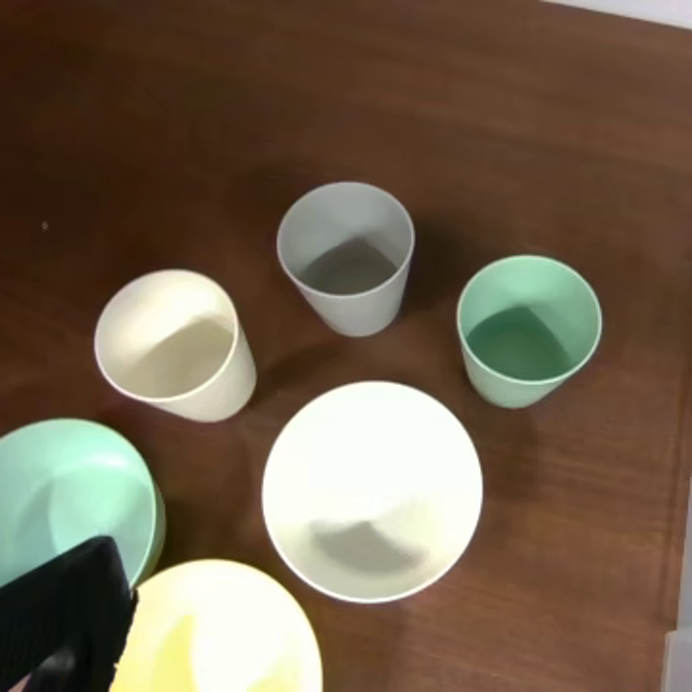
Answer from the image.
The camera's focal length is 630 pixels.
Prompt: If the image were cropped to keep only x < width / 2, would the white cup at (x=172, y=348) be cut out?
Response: no

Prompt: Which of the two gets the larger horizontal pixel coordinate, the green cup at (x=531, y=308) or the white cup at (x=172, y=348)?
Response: the green cup

